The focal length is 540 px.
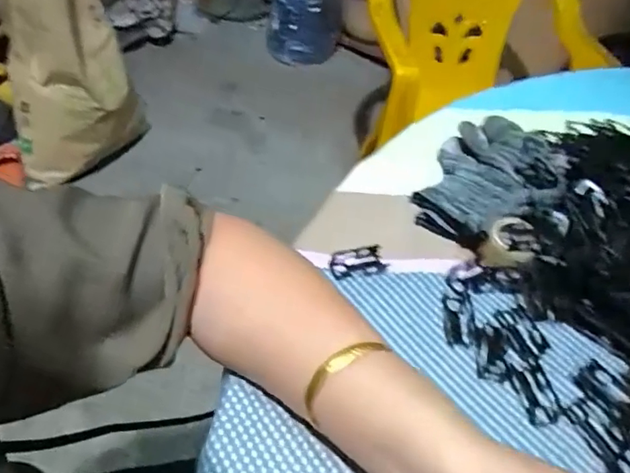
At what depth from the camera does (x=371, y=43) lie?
2381 mm

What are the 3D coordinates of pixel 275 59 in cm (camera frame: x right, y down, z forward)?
(-17.7, -78.4, 238.3)

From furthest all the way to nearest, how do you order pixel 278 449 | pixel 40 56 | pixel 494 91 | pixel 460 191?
1. pixel 40 56
2. pixel 494 91
3. pixel 460 191
4. pixel 278 449

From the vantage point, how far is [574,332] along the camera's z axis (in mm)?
360

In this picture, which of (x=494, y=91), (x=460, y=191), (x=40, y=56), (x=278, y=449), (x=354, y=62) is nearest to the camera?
(x=278, y=449)

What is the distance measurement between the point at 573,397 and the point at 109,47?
4.820 ft

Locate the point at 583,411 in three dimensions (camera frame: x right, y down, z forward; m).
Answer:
(0.164, 0.107, 0.328)

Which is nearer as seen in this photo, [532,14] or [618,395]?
[618,395]

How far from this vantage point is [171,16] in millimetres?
2382

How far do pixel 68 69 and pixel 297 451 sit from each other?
1.423 meters

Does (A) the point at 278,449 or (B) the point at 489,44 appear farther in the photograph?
(B) the point at 489,44

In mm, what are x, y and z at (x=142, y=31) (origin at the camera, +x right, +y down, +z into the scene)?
(-700, -833, 2183)

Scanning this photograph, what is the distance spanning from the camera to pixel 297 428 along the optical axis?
0.993 feet

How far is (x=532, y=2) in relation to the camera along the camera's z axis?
154.5 cm

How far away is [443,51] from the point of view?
1545 millimetres

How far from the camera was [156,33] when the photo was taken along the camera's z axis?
2202mm

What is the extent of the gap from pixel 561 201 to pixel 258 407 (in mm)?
267

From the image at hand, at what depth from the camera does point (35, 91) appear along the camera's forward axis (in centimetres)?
147.5

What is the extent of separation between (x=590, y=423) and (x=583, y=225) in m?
0.140

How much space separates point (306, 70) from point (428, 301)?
214.0 cm

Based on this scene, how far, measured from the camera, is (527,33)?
5.386ft

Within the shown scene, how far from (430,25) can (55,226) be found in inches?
56.83

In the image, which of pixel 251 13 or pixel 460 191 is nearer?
pixel 460 191
